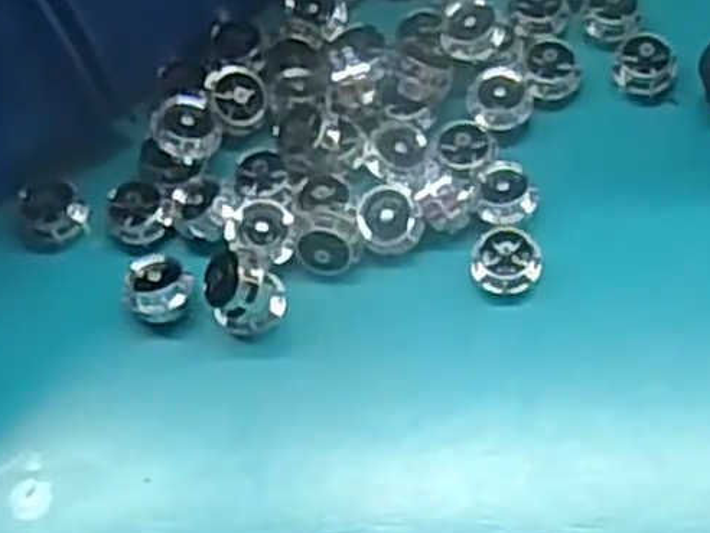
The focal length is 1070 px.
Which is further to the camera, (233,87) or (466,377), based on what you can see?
(233,87)

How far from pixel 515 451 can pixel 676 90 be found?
16.9 centimetres

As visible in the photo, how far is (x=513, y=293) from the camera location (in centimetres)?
38.4

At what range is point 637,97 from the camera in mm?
427

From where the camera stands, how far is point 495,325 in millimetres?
382

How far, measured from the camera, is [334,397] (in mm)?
378

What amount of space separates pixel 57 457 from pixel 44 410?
0.020 meters

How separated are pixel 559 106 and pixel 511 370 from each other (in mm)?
116

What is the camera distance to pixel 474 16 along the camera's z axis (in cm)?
42.4

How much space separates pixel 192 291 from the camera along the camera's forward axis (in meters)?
0.395

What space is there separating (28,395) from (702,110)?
0.914 ft

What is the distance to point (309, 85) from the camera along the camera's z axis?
16.92 inches

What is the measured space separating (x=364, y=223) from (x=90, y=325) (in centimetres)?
10.7

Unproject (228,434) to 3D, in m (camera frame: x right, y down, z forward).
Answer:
(-0.044, 0.059, 0.376)

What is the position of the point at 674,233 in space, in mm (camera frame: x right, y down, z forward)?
(120, -13, 393)

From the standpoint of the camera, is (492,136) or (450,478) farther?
(492,136)

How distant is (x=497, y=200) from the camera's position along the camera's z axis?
0.395m

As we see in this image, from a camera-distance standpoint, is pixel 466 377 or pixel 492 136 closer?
pixel 466 377

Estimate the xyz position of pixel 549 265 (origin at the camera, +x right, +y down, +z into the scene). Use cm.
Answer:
(7.1, -0.1, 38.7)

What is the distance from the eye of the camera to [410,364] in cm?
38.0

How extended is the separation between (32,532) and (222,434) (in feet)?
0.230
